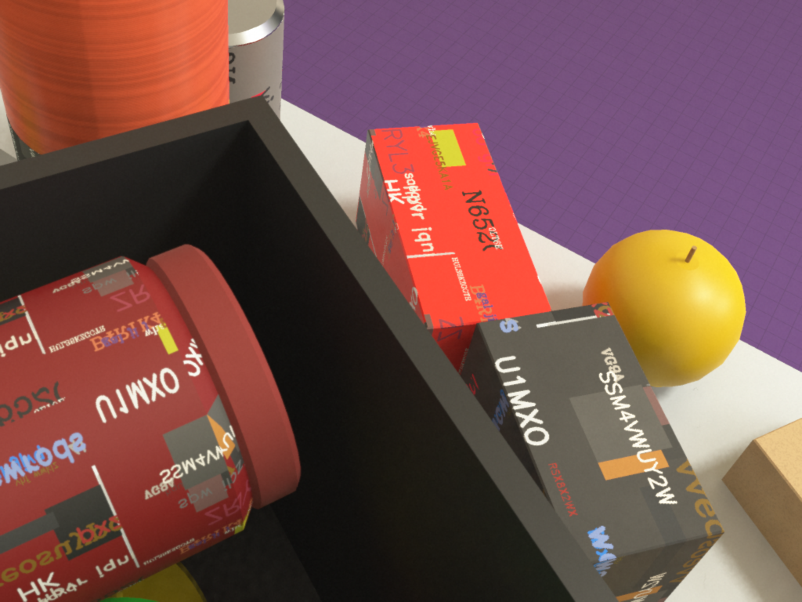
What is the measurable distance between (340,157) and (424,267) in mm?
170

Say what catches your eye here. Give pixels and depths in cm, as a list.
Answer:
- jar (131, 426): 24.1 cm

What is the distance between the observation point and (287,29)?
1.878 metres

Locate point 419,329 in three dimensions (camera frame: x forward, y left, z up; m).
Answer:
(0.267, -0.005, -0.008)

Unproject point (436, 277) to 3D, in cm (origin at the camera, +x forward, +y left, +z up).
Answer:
(47.2, -1.7, 1.1)

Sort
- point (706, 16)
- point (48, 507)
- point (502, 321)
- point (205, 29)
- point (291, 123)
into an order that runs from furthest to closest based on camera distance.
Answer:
point (706, 16), point (291, 123), point (502, 321), point (205, 29), point (48, 507)

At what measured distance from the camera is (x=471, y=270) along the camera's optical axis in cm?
47.8

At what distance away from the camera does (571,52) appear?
1.944m

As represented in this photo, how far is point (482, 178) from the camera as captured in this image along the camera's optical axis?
518 millimetres

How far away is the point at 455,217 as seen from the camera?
19.60 inches

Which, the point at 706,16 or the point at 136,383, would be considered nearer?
the point at 136,383

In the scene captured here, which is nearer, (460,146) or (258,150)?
(258,150)

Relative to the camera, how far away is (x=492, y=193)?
512 millimetres

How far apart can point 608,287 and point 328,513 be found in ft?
0.656

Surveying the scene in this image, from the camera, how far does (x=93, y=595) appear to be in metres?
0.255

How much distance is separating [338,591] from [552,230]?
128.2 cm

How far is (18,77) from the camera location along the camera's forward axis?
0.351 m

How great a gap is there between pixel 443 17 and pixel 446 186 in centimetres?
153.6
